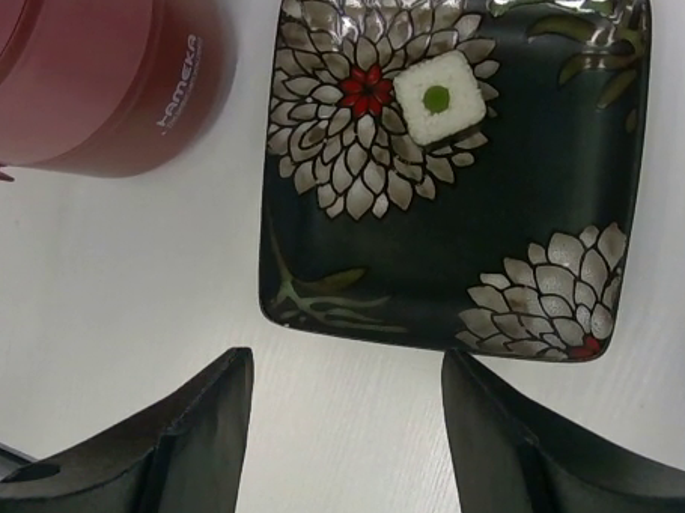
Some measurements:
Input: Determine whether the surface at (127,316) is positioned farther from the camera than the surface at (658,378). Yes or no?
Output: Yes.
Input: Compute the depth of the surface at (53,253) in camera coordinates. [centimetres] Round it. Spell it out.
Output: Thirty-nine centimetres.
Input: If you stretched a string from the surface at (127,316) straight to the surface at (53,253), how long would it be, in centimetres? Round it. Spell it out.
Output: Seven centimetres.
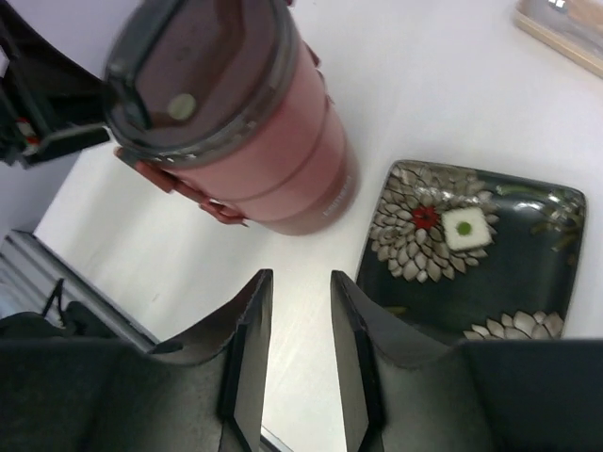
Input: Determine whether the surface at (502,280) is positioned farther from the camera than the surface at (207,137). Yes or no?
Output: Yes.
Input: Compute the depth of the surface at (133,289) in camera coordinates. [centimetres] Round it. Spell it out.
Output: Fifty-two centimetres.
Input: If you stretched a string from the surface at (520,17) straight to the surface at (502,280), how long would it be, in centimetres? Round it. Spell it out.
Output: Thirty centimetres.
